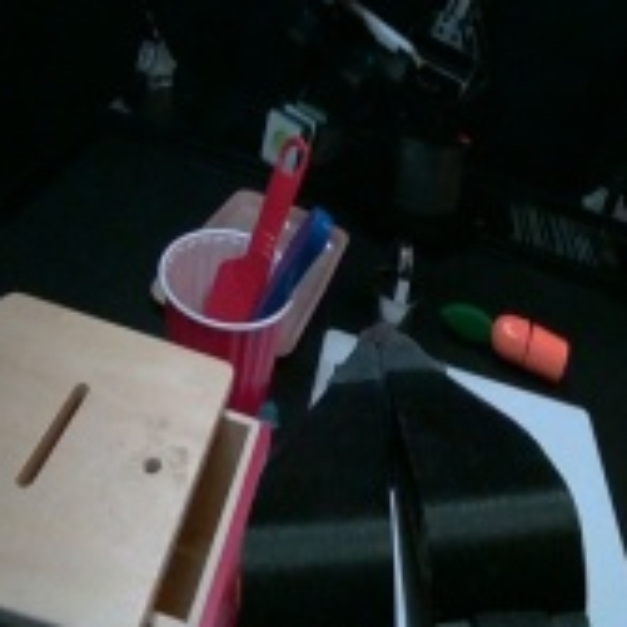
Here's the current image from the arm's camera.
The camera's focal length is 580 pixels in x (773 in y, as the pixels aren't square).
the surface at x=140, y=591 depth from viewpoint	0.232 metres
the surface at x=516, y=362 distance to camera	0.536 metres
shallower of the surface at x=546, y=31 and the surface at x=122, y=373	the surface at x=122, y=373
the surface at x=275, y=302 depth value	0.384 metres
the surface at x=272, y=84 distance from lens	0.876 metres
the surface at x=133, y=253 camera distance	0.578 metres
